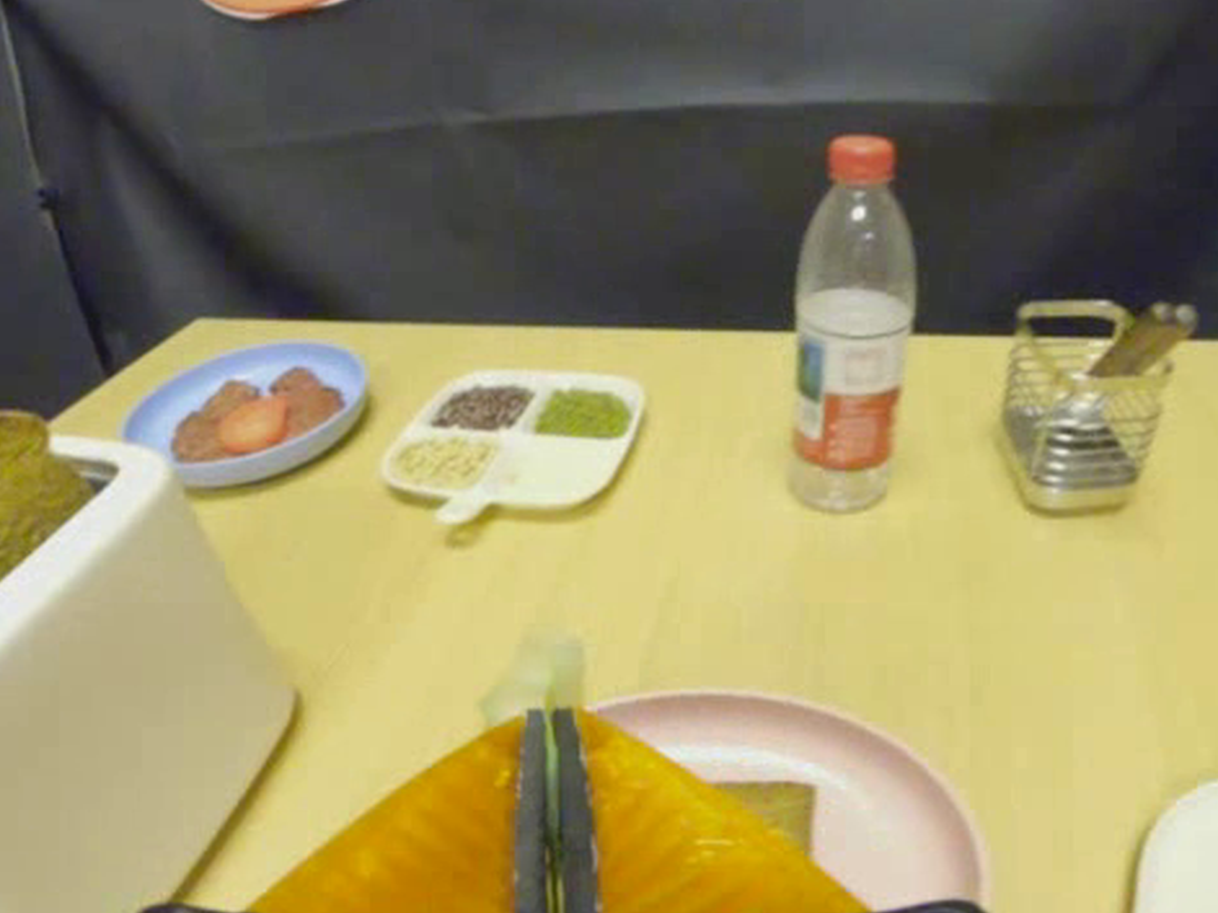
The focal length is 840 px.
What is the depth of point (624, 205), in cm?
81.1
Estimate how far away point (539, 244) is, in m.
0.85
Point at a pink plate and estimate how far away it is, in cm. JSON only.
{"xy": [906, 800], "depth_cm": 24.8}
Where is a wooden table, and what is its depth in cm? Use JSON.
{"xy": [971, 593], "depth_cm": 38.7}
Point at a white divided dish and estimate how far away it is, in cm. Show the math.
Pixel: (513, 443)
Opposite edges: (390, 455), (639, 433)
Span in the image = √((639 - 390)² + (455 - 433)²) = 250 px
Real span ≈ 17.1 cm
Depth = focal length × real span / span in the image = 840 × 17.1 / 250 = 57.5 cm
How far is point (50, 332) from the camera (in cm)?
93.0
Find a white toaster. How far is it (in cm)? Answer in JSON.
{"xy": [40, 722], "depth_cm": 19.7}
